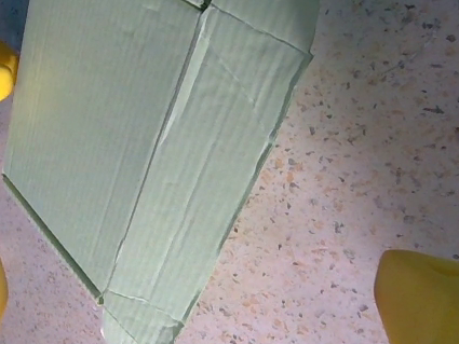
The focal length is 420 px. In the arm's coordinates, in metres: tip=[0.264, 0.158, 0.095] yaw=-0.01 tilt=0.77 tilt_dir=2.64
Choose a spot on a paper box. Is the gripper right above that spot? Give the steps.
Paper box: pixel (161, 69)
Going straight down, the gripper lands at: (338, 186)
Error right in the picture ~ -0.049 m
Error up in the picture ~ 0.044 m
Picture right, in the arm's axes = (cos(yaw), sin(yaw)) = (cos(-0.01), sin(-0.01)) = (1.000, -0.010)
Picture up, in the arm's axes = (-sin(yaw), cos(yaw)) = (0.010, 1.000)
Move = error right * picture right + error up * picture up = -0.049 * (1.000, -0.010) + 0.044 * (0.010, 1.000) = (-0.049, 0.044) m
New position = tip + move = (0.264, 0.158) + (-0.049, 0.044) = (0.215, 0.202) m
Distance to move = sqrt((-0.049)**2 + 0.044**2) = 0.066 m
Lined up (within 0.02 m)? 0.066 >= 0.02, so no
